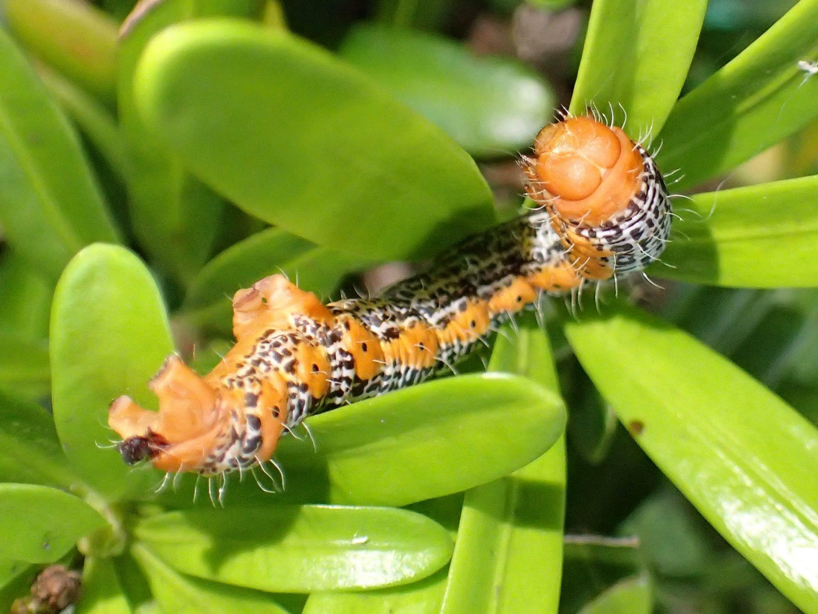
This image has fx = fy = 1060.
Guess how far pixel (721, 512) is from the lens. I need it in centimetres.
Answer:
Approx. 6.0 cm.
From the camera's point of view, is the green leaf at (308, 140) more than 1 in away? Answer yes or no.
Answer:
Yes.
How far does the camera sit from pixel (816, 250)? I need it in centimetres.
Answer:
Approx. 6.3 cm.
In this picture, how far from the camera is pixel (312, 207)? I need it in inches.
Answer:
Approx. 2.2 in.
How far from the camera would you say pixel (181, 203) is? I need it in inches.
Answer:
Approx. 3.0 in.
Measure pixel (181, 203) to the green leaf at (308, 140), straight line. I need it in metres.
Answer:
Approx. 0.026 m.
